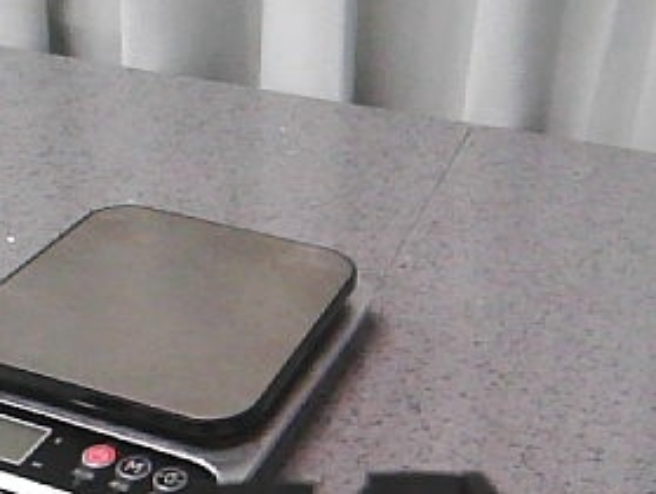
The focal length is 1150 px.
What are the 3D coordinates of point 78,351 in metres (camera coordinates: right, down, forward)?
(-0.098, 0.041, 0.454)

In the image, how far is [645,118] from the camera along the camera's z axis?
2.494ft

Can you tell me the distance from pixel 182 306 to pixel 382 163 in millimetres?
260

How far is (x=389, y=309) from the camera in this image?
0.561 metres

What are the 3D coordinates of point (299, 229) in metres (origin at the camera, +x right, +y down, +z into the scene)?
(-0.015, -0.010, 0.630)

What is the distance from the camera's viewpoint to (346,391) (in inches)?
19.65

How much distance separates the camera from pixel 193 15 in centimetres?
84.5

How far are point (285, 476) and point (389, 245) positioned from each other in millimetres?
199

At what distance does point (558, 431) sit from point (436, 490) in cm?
38.6

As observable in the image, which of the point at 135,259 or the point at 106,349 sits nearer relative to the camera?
the point at 106,349

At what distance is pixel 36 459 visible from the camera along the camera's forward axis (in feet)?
1.367

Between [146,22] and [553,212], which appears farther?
[146,22]

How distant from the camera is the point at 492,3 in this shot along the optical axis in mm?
756

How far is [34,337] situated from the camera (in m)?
0.460

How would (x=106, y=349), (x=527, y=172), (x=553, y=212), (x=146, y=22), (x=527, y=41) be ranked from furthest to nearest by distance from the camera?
(x=146, y=22) > (x=527, y=41) > (x=527, y=172) > (x=553, y=212) > (x=106, y=349)

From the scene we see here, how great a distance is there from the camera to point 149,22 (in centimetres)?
83.7

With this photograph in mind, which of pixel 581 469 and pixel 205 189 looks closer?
pixel 581 469

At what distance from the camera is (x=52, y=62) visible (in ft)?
2.745

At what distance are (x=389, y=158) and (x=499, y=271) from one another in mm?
149

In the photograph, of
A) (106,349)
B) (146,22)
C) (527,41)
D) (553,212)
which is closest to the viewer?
(106,349)

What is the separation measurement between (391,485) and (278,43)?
28.60 inches

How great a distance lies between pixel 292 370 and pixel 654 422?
0.157 m

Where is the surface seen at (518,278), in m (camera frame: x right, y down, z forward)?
(0.097, 0.016, 0.593)
